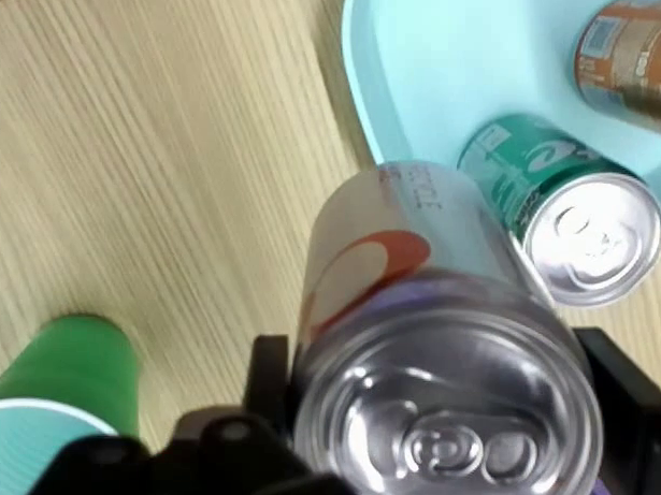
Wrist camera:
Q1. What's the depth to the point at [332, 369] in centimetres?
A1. 13.9

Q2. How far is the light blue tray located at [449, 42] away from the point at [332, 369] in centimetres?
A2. 27.1

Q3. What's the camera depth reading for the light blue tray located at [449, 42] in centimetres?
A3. 37.7

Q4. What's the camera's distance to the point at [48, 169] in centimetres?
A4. 37.2

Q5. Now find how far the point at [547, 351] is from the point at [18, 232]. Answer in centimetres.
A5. 31.1

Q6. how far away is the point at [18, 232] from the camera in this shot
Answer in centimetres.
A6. 38.0

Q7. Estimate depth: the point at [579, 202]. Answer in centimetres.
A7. 29.8

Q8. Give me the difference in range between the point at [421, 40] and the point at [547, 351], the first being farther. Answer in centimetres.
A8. 23.9

